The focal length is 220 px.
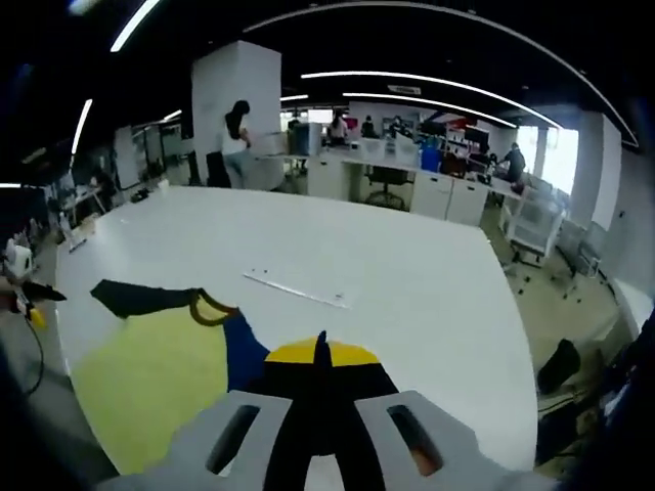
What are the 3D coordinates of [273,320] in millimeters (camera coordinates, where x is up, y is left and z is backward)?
(-150, 99, -410)

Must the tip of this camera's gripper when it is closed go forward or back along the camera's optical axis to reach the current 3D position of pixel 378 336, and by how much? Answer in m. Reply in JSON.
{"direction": "forward", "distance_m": 0.248}

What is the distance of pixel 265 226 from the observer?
76.7 centimetres

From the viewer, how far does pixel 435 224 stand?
0.796 m

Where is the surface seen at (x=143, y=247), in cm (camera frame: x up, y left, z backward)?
(-0.4, 70.5, -63.8)

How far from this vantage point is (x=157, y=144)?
4.042m

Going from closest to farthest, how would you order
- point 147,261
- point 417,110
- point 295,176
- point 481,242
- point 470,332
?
point 470,332 < point 147,261 < point 481,242 < point 295,176 < point 417,110

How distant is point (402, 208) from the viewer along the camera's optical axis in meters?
2.918

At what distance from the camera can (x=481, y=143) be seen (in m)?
3.291

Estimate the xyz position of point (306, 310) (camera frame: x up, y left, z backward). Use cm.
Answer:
(-13.4, 3.5, -43.7)

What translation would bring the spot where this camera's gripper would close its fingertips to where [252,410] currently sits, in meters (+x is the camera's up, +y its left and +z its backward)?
(0.005, 0.033, 0.078)

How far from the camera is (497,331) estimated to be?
1.106 ft

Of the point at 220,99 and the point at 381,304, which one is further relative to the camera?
the point at 220,99

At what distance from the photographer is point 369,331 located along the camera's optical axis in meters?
0.384

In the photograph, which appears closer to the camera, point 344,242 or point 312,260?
point 312,260

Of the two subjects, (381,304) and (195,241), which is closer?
(381,304)

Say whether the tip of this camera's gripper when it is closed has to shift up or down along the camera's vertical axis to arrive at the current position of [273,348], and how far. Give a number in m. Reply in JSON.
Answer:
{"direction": "down", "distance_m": 0.128}

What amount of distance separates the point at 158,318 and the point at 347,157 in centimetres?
228.6

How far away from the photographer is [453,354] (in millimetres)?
317

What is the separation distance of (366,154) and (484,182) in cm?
134.8

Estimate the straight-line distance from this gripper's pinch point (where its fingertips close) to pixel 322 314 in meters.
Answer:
0.311

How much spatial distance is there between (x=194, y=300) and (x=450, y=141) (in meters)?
5.985

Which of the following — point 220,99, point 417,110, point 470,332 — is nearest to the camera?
point 470,332

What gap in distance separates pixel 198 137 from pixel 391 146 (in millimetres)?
2804

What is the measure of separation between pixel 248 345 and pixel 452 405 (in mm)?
372

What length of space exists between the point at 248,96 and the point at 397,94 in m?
4.583

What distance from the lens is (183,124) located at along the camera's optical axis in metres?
2.631
